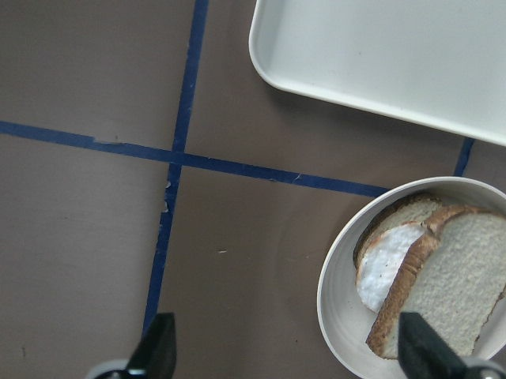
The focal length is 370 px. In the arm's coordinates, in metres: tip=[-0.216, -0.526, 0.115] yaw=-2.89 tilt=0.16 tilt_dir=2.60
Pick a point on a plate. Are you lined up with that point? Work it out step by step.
Plate: at (345, 320)
Going straight down, the gripper lands at: (249, 218)
Error right in the image ≈ 0.084 m
Error up in the image ≈ -0.101 m
Image right, in the arm's axes = (cos(yaw), sin(yaw)) = (cos(-2.89), sin(-2.89)) = (-0.969, -0.249)
Image up, in the arm's axes = (-sin(yaw), cos(yaw)) = (0.249, -0.969)
Move = error right × image right + error up × image up = 0.084 × (-0.969, -0.249) + (-0.101) × (0.249, -0.969) = (-0.107, 0.077) m
New position = tip + move = (-0.216, -0.526) + (-0.107, 0.077) = (-0.323, -0.449) m
Distance to move = √((-0.107)² + 0.077²) = 0.132 m
Lined up (within 0.02 m)? 0.132 ≥ 0.02, so no
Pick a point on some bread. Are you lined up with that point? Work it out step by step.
Bread: at (451, 279)
Going straight down, the gripper lands at: (249, 218)
Error right in the image ≈ 0.156 m
Error up in the image ≈ -0.047 m
Image right, in the arm's axes = (cos(yaw), sin(yaw)) = (cos(-2.89), sin(-2.89)) = (-0.969, -0.249)
Image up, in the arm's axes = (-sin(yaw), cos(yaw)) = (0.249, -0.969)
Move = error right × image right + error up × image up = 0.156 × (-0.969, -0.249) + (-0.047) × (0.249, -0.969) = (-0.163, 0.007) m
New position = tip + move = (-0.216, -0.526) + (-0.163, 0.007) = (-0.379, -0.519) m
Distance to move = √((-0.163)² + 0.007²) = 0.163 m
Lined up (within 0.02 m)? 0.163 ≥ 0.02, so no
